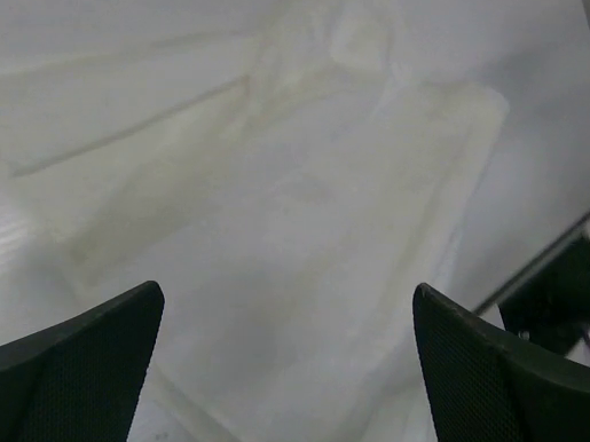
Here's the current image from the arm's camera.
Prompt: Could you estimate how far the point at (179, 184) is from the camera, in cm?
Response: 32 centimeters, roughly.

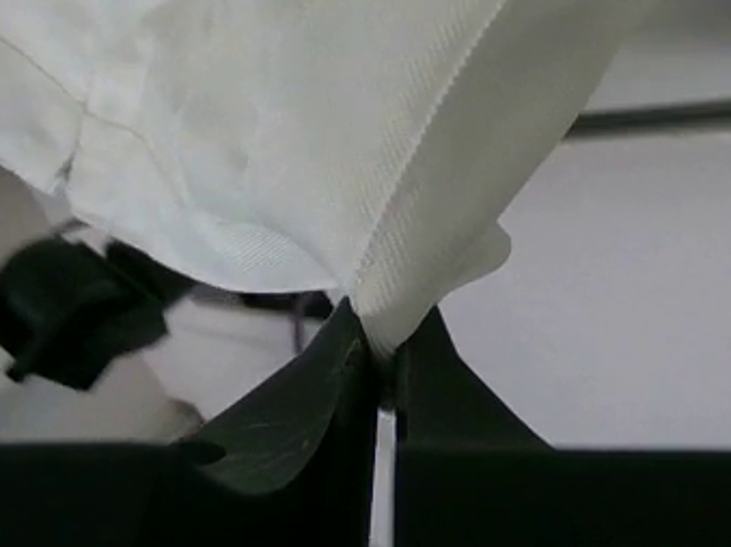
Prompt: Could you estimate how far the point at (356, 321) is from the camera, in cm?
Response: 12 centimeters, roughly.

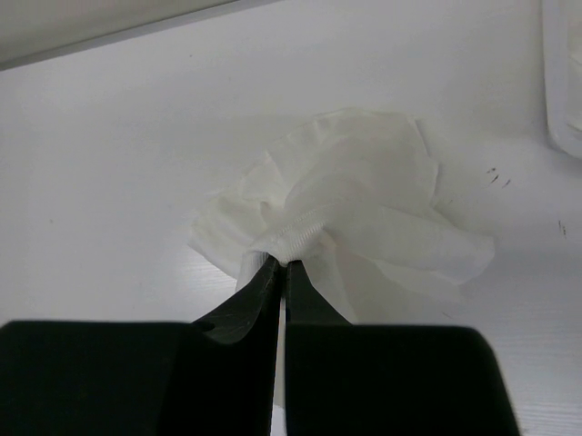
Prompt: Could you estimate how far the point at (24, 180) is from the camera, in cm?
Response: 59 centimeters, roughly.

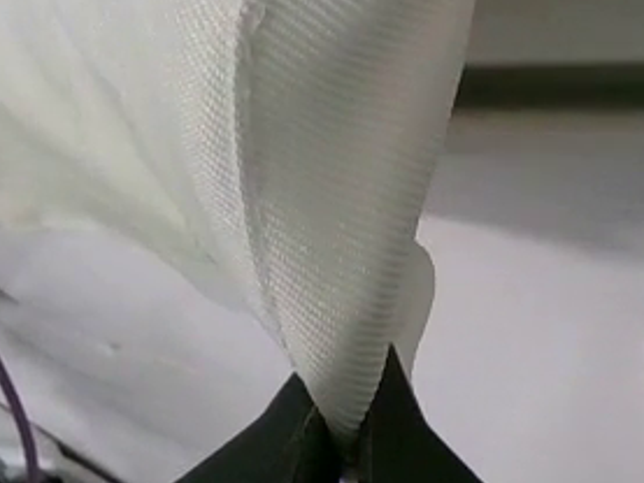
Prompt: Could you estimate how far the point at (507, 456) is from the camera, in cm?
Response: 30 centimeters, roughly.

